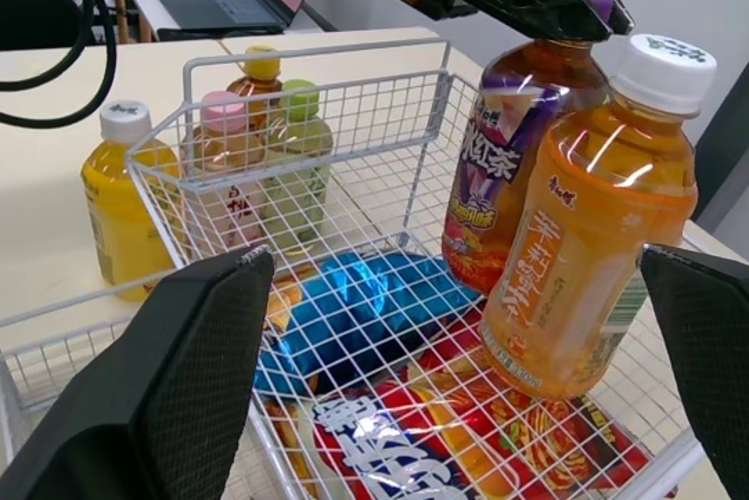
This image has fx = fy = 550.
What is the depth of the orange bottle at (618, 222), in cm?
20.1
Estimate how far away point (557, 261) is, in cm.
21.3
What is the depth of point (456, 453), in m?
0.32
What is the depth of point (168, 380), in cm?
6.0
